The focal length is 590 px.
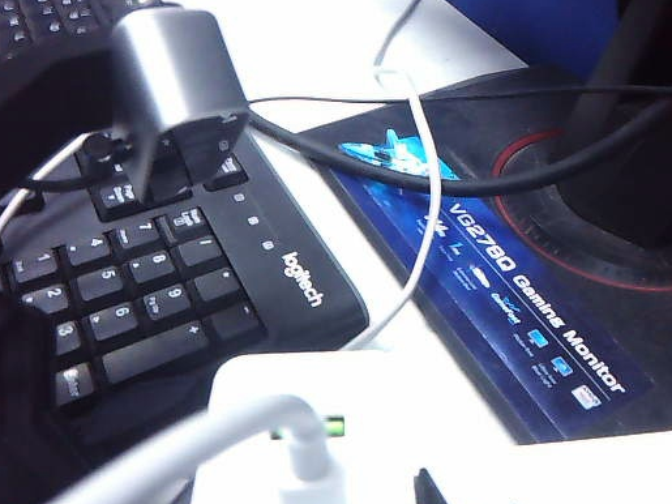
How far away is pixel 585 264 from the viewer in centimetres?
27.5

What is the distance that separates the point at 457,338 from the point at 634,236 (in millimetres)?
110

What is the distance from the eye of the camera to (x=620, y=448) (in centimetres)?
15.9

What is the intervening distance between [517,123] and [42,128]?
28.7cm

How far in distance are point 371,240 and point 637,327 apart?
0.125 metres

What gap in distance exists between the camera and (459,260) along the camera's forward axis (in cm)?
27.3

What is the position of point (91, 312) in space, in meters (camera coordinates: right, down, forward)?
(-0.089, 0.022, 0.224)

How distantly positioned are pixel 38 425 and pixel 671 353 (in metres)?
0.235

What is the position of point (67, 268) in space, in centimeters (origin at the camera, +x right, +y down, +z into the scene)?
(-10.4, 0.6, 23.8)

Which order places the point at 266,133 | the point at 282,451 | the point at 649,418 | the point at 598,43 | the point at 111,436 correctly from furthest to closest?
1. the point at 598,43
2. the point at 266,133
3. the point at 649,418
4. the point at 111,436
5. the point at 282,451

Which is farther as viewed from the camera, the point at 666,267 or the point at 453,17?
the point at 453,17

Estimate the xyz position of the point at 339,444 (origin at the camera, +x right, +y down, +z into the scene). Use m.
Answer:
(0.001, 0.030, 0.094)

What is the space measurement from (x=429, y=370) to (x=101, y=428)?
0.122m

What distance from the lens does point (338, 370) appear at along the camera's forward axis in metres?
0.103

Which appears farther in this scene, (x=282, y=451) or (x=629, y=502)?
(x=629, y=502)

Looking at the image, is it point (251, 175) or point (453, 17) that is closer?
point (251, 175)

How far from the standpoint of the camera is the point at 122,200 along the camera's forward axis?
26.2 centimetres

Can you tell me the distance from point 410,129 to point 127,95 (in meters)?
0.235

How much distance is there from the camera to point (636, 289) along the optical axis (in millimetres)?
268

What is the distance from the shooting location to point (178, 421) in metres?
0.207

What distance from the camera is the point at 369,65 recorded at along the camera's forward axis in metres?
0.405

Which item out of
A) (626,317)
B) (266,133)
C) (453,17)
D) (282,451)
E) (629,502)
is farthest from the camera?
(453,17)

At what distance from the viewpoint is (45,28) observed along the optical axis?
0.352 metres
